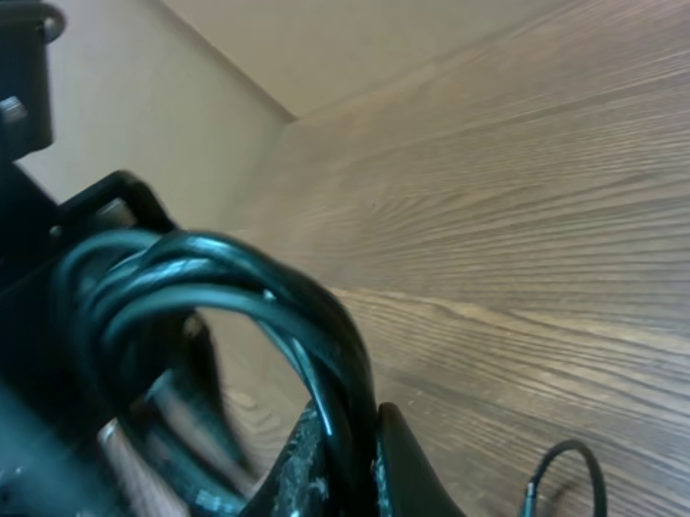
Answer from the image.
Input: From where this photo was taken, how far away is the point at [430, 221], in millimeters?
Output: 492 mm
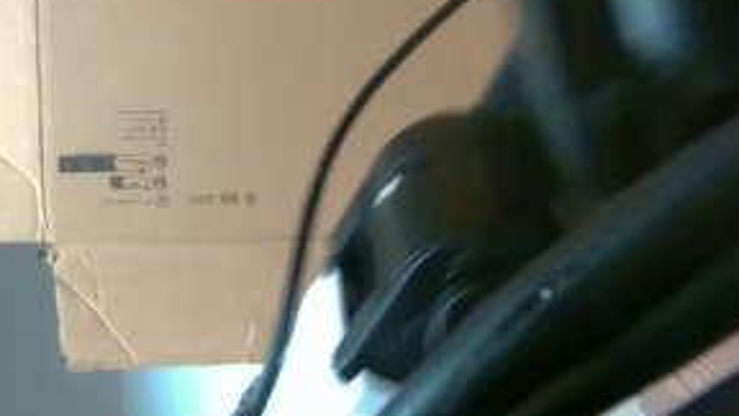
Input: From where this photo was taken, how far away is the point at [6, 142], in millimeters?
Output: 918 mm
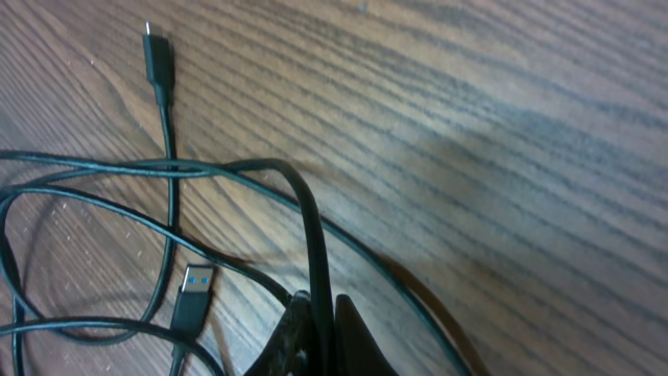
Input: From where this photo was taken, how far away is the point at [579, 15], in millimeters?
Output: 122 mm
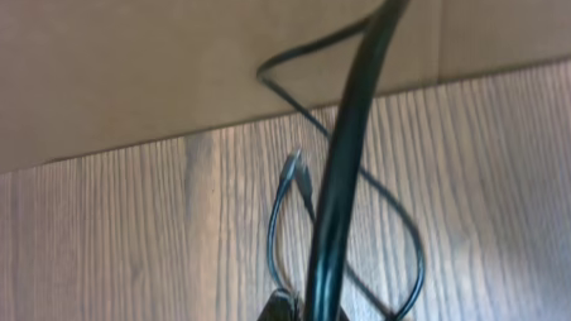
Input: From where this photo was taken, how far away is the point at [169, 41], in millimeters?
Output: 199 mm
